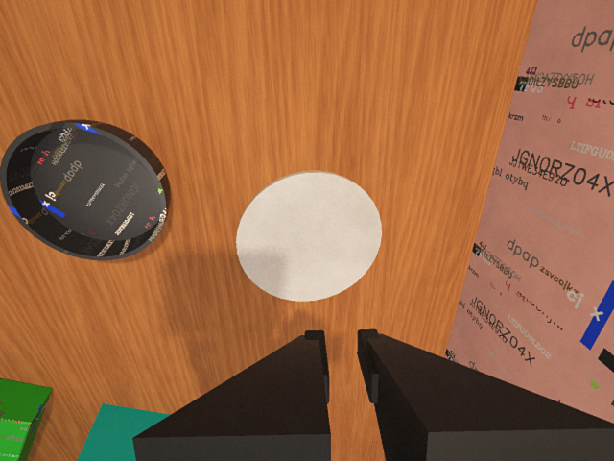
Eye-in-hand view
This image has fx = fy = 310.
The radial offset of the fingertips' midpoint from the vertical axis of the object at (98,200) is 4.2 inches.
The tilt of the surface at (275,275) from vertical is 90°.
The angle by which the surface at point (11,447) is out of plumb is 90°.
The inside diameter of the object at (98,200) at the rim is 2.6 inches.
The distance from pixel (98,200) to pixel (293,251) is 4.3 inches.
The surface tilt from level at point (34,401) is 90°.
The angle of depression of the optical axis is 61°.
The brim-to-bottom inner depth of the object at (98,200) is 0.6 inches.
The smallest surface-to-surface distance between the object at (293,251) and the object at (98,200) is 1.5 inches.
